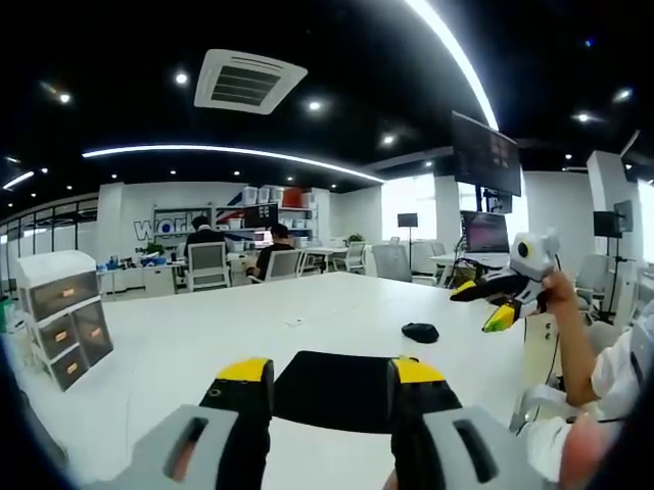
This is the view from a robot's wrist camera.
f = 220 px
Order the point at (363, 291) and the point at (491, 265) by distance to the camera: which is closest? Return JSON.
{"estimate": "point at (491, 265)"}
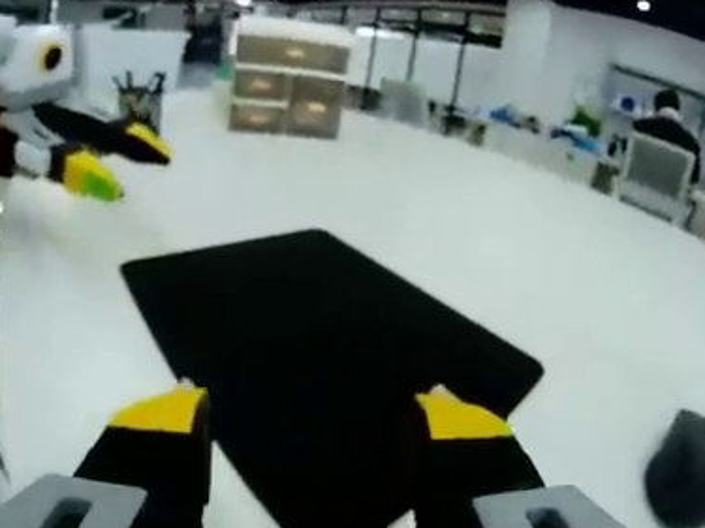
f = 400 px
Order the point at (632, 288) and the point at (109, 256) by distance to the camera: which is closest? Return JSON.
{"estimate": "point at (109, 256)"}
